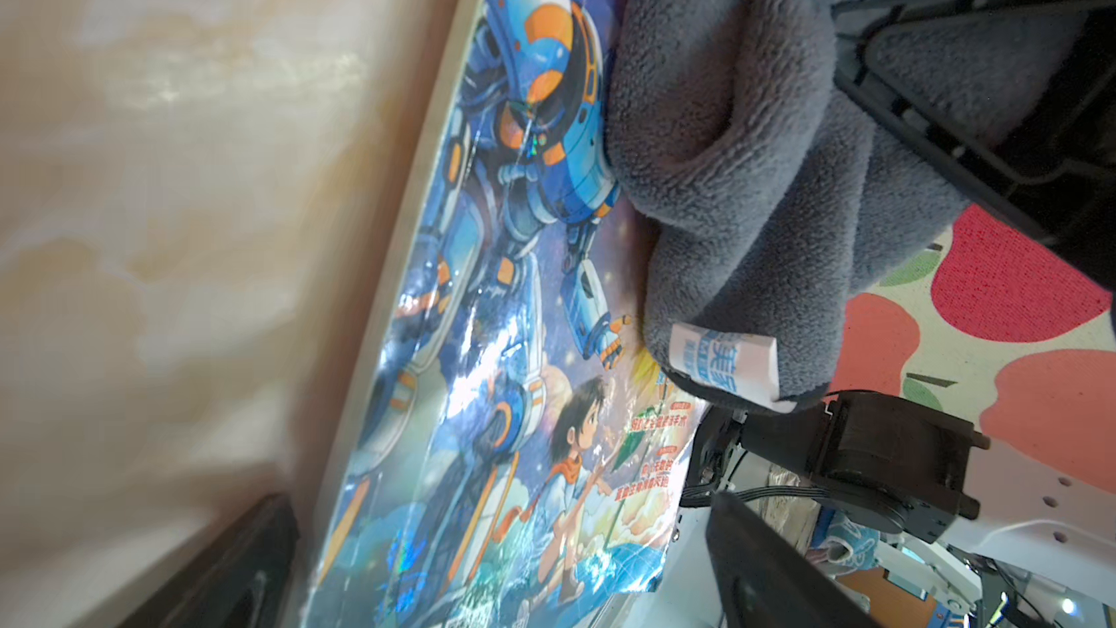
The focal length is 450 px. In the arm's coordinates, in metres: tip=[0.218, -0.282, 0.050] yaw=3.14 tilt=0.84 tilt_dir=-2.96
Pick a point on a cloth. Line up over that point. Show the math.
Cloth: at (768, 110)
Going straight down, the gripper lands at: (438, 460)
Error right in the picture ≈ 0.074 m
Error up in the picture ≈ 0.075 m
Picture right, in the arm's axes = (cos(yaw), sin(yaw)) = (cos(3.14), sin(3.14)) = (-1.000, 0.002)
Picture up, in the arm's axes = (-sin(yaw), cos(yaw)) = (-0.002, -1.000)
Move = error right × picture right + error up × picture up = 0.074 × (-1.000, 0.002) + 0.075 × (-0.002, -1.000) = (-0.074, -0.075) m
New position = tip + move = (0.218, -0.282) + (-0.074, -0.075) = (0.144, -0.357) m
Distance to move = √((-0.074)² + (-0.075)²) = 0.105 m
Lined up to begin with (within 0.02 m)? 0.105 ≥ 0.02, so no
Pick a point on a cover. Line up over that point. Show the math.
Cover: at (493, 350)
Going straight down, the gripper lands at: (438, 460)
Error right in the picture ≈ 0.018 m
Error up in the picture ≈ 0.022 m
Picture right, in the arm's axes = (cos(yaw), sin(yaw)) = (cos(3.14), sin(3.14)) = (-1.000, 0.002)
Picture up, in the arm's axes = (-sin(yaw), cos(yaw)) = (-0.002, -1.000)
Move = error right × picture right + error up × picture up = 0.018 × (-1.000, 0.002) + 0.022 × (-0.002, -1.000) = (-0.018, -0.022) m
New position = tip + move = (0.218, -0.282) + (-0.018, -0.022) = (0.200, -0.304) m
Distance to move = √((-0.018)² + (-0.022)²) = 0.028 m
Lined up to begin with (within 0.02 m)? 0.028 ≥ 0.02, so no
